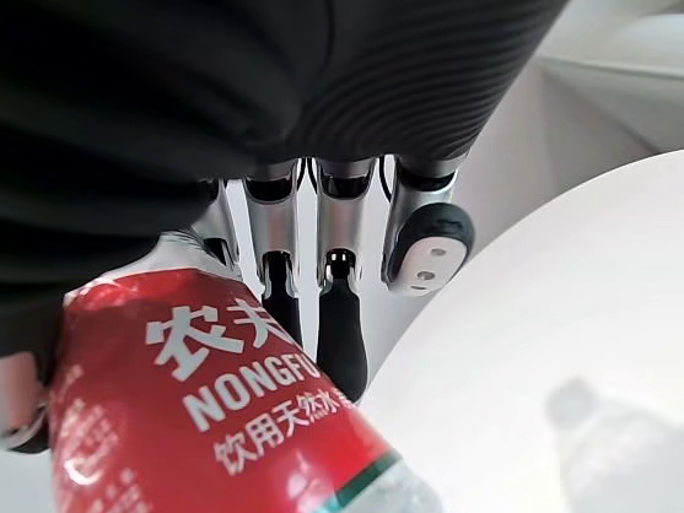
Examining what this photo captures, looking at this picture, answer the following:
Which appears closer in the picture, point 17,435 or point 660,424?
point 17,435

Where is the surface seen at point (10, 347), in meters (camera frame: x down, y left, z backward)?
(0.015, 0.056, -0.057)

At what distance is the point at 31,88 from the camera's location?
3.9cm

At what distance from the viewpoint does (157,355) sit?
66 mm

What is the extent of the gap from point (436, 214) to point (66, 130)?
8.1 cm

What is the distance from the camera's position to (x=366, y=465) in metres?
0.06

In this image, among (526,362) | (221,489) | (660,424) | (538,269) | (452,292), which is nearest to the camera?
(221,489)

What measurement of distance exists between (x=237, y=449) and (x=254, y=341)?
0.02 metres

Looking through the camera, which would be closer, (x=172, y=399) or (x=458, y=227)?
(x=172, y=399)

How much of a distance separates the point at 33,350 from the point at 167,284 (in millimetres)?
27

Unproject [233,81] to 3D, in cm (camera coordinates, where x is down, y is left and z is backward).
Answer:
(-2.3, 1.4, -5.0)

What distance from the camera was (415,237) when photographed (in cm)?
10.3

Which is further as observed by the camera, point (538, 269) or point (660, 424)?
point (538, 269)

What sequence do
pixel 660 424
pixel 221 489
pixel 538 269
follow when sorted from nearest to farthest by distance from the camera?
pixel 221 489 < pixel 660 424 < pixel 538 269

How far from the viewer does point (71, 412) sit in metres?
0.06

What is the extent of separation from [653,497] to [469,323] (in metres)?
0.25

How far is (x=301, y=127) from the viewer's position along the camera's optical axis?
67 millimetres

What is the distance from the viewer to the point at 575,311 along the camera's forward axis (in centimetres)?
29.3

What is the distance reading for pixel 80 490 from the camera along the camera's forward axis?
0.180 ft

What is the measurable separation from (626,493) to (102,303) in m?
0.24

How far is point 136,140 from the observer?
0.05 metres

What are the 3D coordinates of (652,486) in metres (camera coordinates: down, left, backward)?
(0.105, -0.142, -0.170)

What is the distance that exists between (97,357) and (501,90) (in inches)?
3.40
